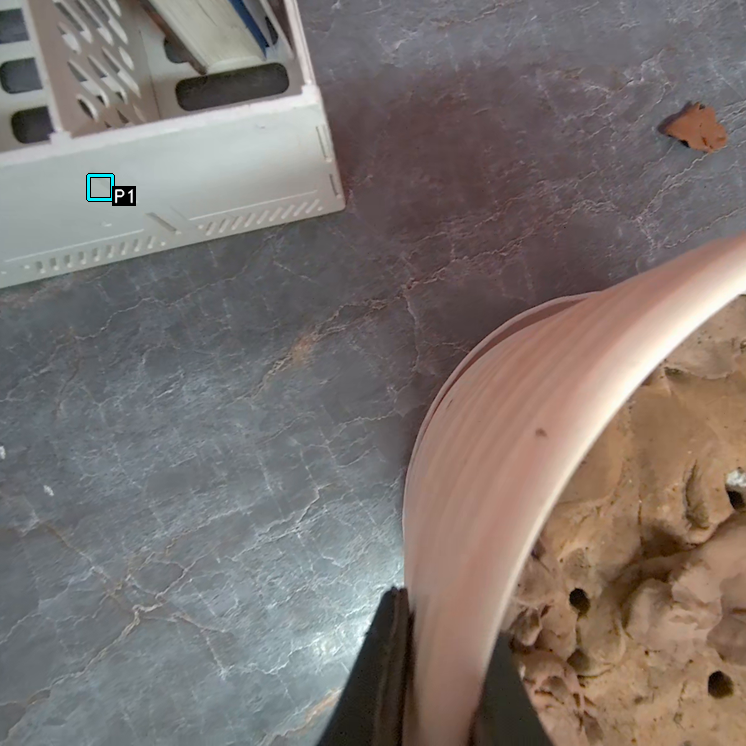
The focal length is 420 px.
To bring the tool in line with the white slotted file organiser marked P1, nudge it left.
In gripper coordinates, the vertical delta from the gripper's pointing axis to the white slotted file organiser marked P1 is 75 millimetres up.
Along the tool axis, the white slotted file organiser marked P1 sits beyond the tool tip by 105 millimetres.
